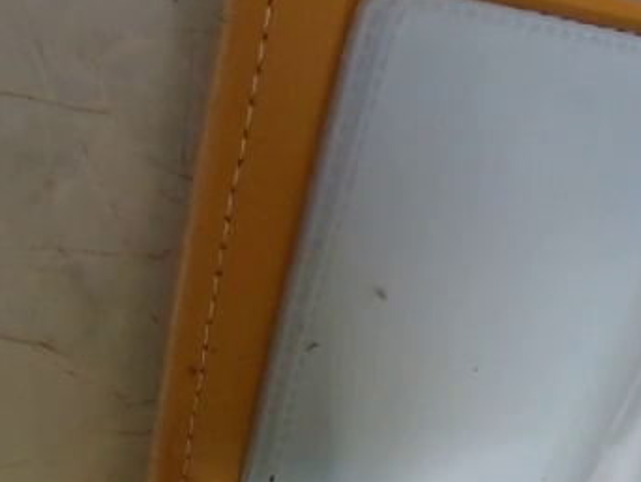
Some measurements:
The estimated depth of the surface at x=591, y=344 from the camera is 0.107 m.
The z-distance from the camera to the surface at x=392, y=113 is 0.077 m.
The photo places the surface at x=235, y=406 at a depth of 0.086 m.
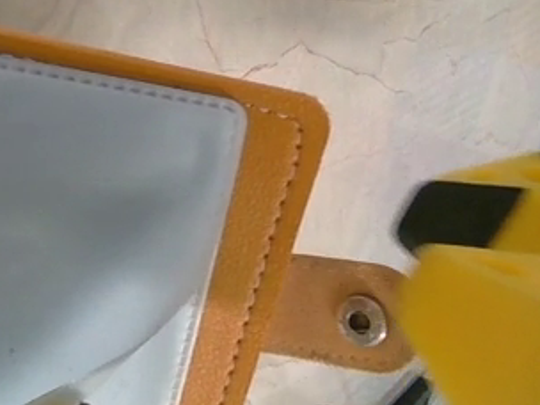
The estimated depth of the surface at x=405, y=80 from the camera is 0.281 m.
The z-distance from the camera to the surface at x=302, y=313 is 0.129 m.
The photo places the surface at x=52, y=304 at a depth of 0.101 m.
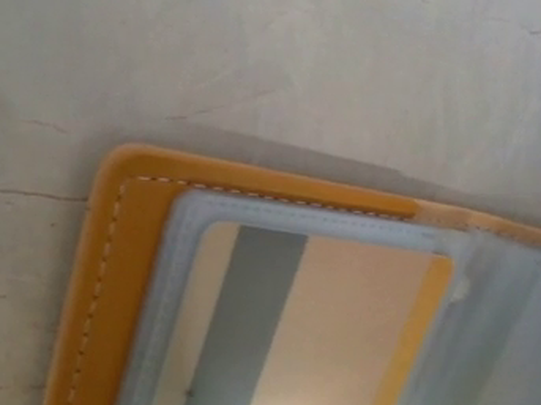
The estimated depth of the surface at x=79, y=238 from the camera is 0.085 m.
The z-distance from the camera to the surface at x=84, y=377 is 0.086 m.
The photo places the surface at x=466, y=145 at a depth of 0.121 m.
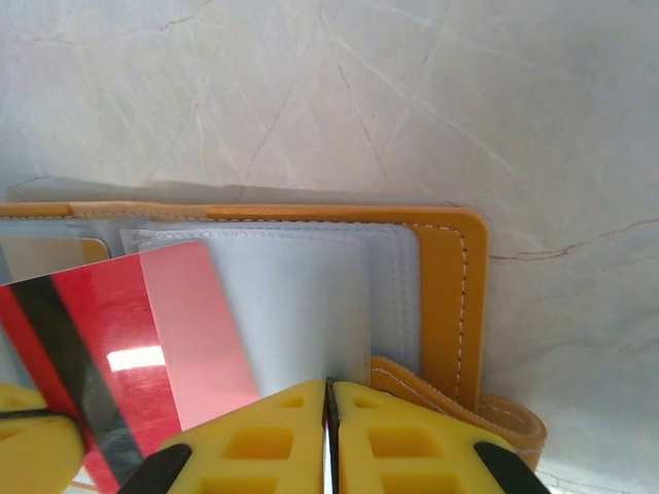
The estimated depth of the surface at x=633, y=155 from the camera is 0.062 m.
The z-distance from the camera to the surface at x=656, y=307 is 0.068 m.
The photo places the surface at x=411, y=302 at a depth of 0.080 m.
